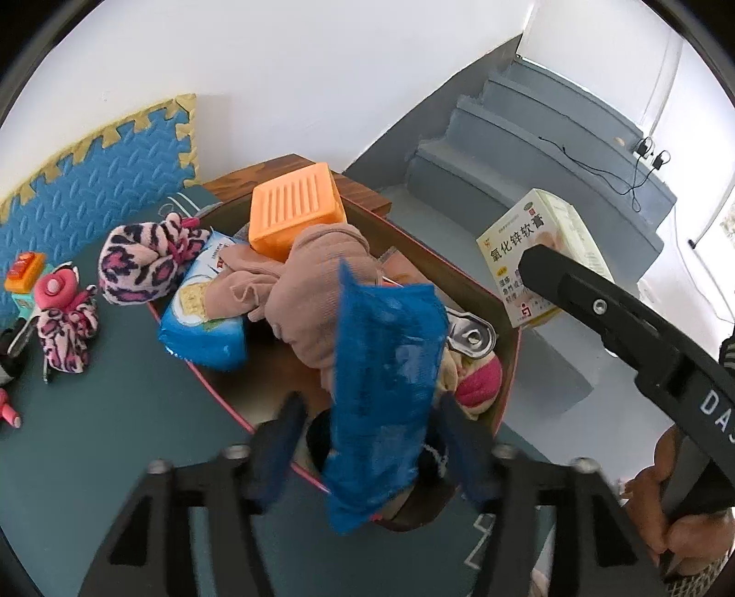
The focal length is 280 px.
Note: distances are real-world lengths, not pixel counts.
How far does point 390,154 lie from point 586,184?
0.71m

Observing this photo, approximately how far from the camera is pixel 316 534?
5.38 inches

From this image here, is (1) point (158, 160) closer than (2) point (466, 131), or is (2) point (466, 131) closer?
(1) point (158, 160)

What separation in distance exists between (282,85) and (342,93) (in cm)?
16.0

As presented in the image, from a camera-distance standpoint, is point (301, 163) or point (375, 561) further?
point (301, 163)

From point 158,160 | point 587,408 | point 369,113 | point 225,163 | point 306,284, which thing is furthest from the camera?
point 587,408

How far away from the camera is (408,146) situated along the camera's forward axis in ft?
2.60

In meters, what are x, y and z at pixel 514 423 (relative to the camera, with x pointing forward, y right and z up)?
(0.715, 0.420, -0.301)

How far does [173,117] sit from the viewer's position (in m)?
0.24

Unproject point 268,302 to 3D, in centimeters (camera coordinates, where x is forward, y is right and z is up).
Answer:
(12.0, -4.6, 0.8)

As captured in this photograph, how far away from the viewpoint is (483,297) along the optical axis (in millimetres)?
213

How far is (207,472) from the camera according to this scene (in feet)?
0.21

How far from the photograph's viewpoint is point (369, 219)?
0.23m

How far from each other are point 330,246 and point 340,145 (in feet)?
2.00

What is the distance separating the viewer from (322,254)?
4.51 inches

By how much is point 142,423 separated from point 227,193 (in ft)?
0.97

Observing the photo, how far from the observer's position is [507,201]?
75.5 centimetres

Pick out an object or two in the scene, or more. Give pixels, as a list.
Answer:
- cream ointment box (514, 228)
